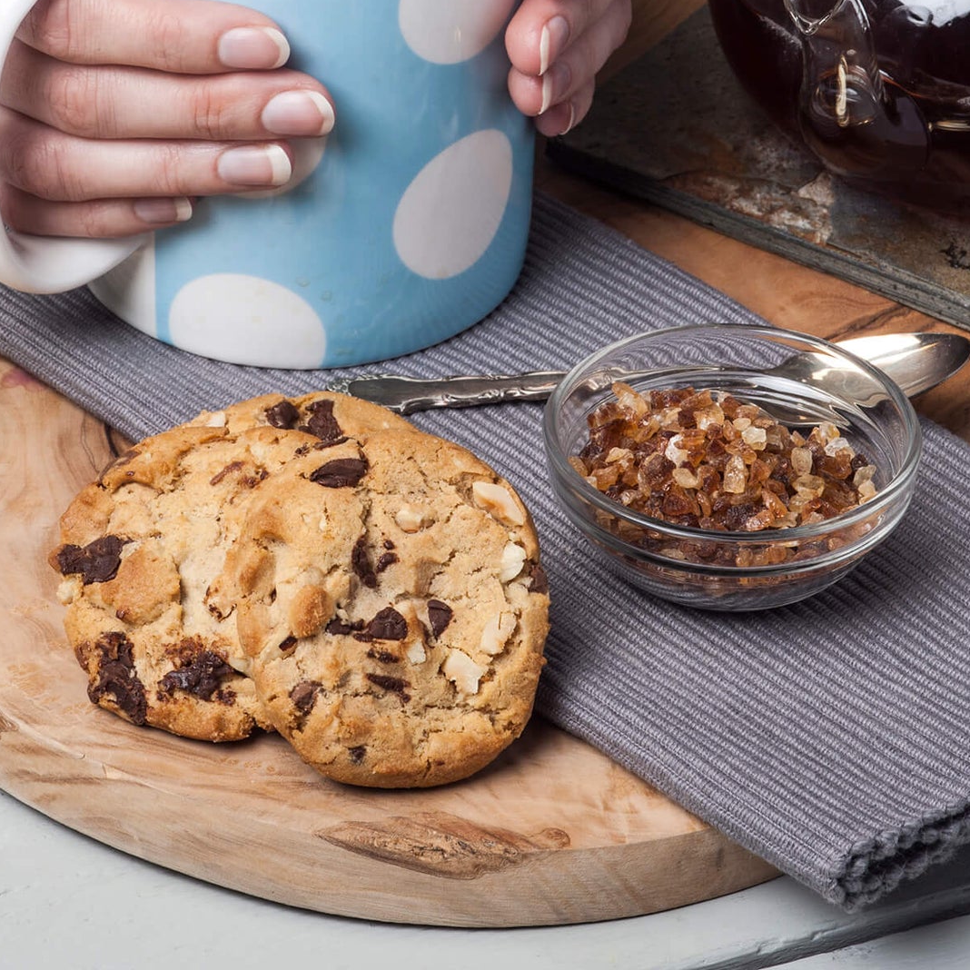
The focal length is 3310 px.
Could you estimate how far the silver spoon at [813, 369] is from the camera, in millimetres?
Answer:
724 millimetres.
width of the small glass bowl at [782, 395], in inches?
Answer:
3.1 inches
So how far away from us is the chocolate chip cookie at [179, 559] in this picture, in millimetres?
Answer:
The chocolate chip cookie at [179, 559] sits about 670 millimetres away.
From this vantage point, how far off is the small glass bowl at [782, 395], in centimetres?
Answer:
It's 72.5 centimetres away.
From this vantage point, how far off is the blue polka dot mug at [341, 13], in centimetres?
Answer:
I'd say 69.2 centimetres.
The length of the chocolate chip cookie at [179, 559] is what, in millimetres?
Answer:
I'd put the chocolate chip cookie at [179, 559] at 70 millimetres.
